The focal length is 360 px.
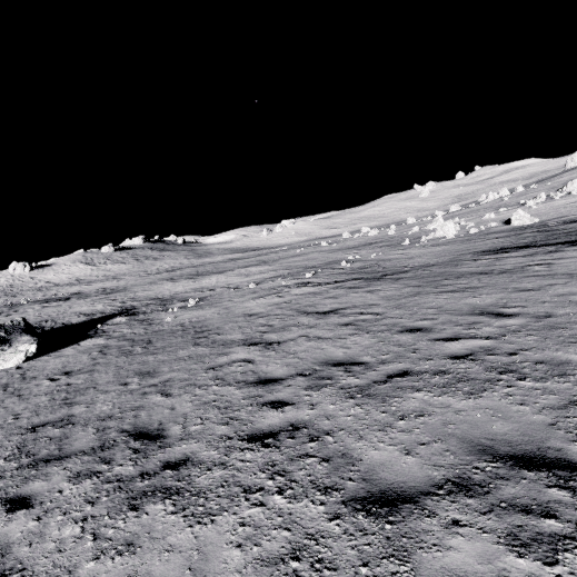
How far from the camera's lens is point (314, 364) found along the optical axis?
820 centimetres

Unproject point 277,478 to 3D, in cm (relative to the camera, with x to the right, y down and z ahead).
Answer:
(-16, 239, 459)

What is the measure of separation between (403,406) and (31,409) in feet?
30.7

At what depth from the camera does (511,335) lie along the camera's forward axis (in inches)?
300

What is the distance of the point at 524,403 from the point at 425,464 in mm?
1918

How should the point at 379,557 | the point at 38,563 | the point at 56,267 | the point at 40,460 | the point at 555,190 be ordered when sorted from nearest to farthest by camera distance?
the point at 379,557, the point at 38,563, the point at 40,460, the point at 555,190, the point at 56,267

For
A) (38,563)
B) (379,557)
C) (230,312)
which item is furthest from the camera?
(230,312)

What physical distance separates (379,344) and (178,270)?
160 feet

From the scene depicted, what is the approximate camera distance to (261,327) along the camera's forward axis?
41.7 ft

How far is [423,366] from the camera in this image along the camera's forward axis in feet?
22.8

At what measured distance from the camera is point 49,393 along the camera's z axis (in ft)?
34.2

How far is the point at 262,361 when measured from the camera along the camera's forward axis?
9065 millimetres

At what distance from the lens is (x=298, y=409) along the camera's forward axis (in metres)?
6.25

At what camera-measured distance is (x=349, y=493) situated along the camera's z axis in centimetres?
413

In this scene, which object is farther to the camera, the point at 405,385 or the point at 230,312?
the point at 230,312

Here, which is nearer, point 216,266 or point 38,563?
point 38,563

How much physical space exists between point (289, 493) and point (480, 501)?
78.8 inches

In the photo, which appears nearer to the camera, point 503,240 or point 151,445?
point 151,445

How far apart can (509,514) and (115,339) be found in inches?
658

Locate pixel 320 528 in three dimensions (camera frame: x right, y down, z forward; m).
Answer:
(0.31, 2.42, 3.73)

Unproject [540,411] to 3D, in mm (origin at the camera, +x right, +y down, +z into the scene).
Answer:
(3304, 1616, 4917)

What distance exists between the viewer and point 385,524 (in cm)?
365

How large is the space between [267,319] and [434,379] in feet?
26.7
